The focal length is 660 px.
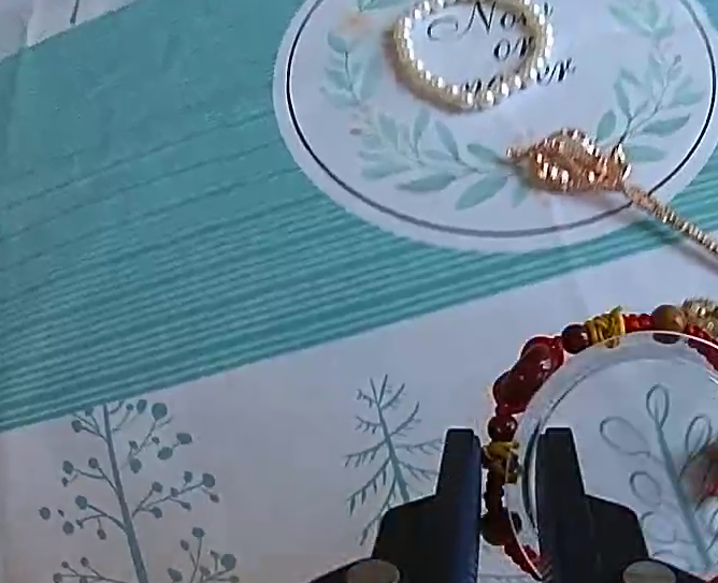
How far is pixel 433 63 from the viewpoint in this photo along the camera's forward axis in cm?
27.9

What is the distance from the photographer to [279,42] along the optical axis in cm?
30.2

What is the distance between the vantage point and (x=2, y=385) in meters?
0.255

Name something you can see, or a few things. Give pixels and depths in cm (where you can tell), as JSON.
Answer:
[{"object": "red bracelet", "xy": [650, 438]}, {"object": "pearl bracelet", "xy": [473, 59]}, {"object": "gold hairpin", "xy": [660, 213], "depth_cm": 22.5}, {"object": "tablecloth", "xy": [123, 203], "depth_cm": 27.9}]

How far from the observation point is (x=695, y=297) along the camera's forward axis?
0.212 metres

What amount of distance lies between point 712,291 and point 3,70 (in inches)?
15.49

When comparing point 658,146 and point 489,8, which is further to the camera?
point 489,8

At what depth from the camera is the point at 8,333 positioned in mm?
265

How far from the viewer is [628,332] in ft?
0.410

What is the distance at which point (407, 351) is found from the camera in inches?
8.93

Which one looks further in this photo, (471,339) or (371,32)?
(371,32)

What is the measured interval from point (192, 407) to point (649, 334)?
167mm

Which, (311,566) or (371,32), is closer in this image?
(311,566)

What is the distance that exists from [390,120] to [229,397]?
0.129 m

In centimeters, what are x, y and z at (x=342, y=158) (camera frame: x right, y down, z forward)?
(-0.8, -5.4, 26.6)

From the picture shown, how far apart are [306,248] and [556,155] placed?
0.333ft

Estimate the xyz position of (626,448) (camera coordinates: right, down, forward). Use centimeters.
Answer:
(8.5, 5.2, 19.8)

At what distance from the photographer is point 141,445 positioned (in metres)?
0.232
